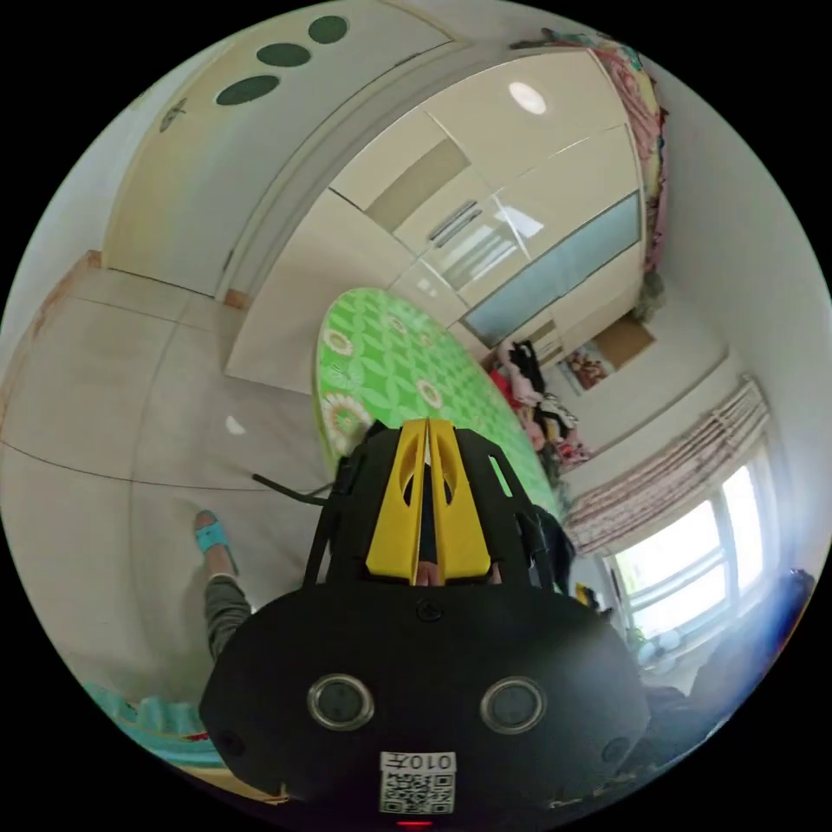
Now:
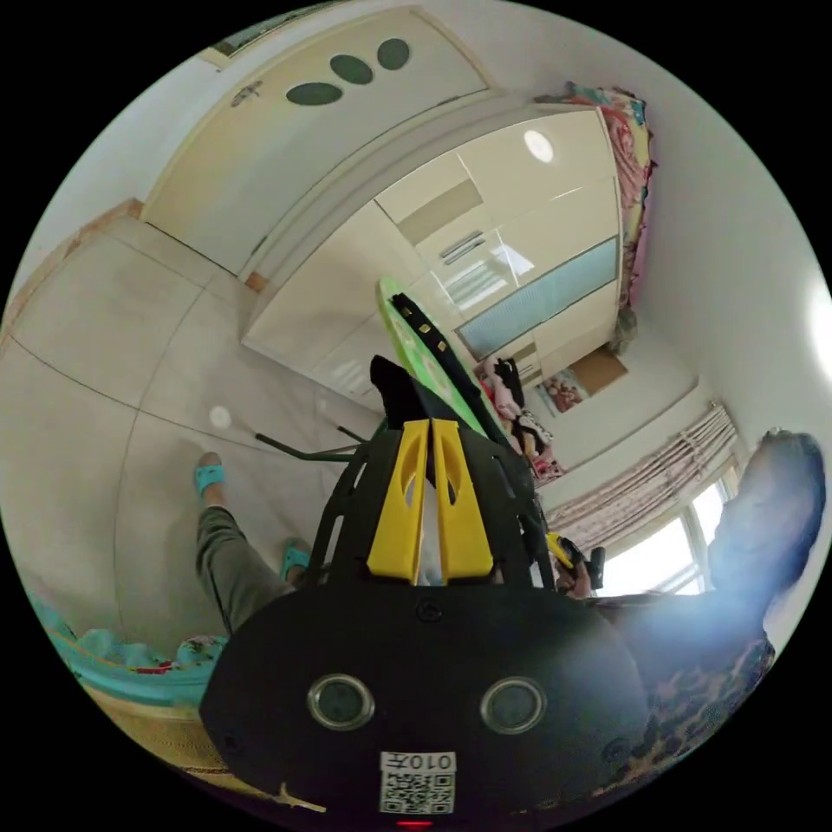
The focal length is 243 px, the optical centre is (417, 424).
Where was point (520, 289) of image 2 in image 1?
[531, 263]
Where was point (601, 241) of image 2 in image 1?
[621, 198]
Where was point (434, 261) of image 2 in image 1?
[422, 245]
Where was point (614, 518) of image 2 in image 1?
[642, 506]
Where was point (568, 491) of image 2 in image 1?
[595, 477]
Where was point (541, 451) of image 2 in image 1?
[565, 436]
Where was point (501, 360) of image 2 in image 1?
[516, 345]
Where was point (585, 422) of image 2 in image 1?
[612, 400]
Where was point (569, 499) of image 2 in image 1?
[596, 486]
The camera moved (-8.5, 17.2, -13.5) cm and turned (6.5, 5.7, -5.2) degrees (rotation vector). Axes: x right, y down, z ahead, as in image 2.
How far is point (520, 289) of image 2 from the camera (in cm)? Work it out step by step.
In image 1: (531, 263)
Lens distortion: too large to triangulate
Depth ≈ 121.3 cm
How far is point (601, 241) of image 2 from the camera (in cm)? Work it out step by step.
In image 1: (621, 198)
Lens distortion: too large to triangulate
Depth ≈ 98.3 cm
